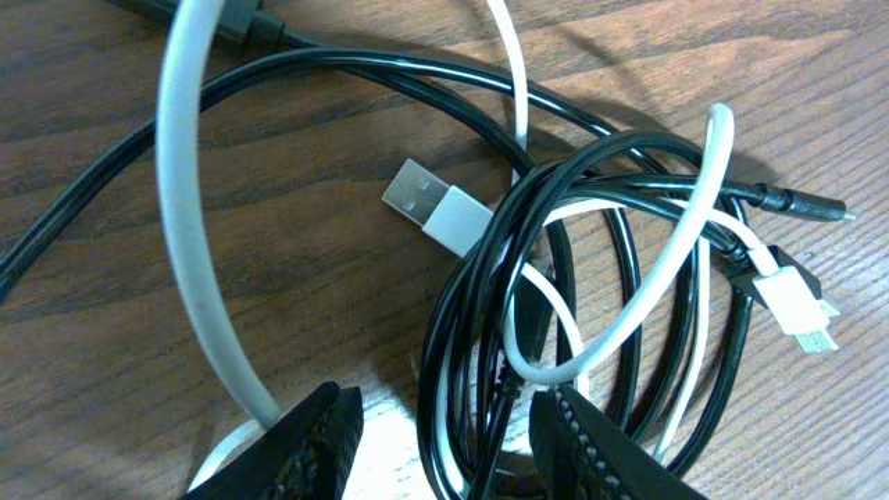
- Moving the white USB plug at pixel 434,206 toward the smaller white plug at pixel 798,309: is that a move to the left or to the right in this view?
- Right.
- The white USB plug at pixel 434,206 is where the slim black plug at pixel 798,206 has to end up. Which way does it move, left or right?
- Left.
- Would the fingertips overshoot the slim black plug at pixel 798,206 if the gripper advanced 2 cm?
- No.
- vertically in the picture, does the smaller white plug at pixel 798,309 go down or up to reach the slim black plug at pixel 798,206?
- Up.
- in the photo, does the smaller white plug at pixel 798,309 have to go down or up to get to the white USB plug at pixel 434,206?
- Up.
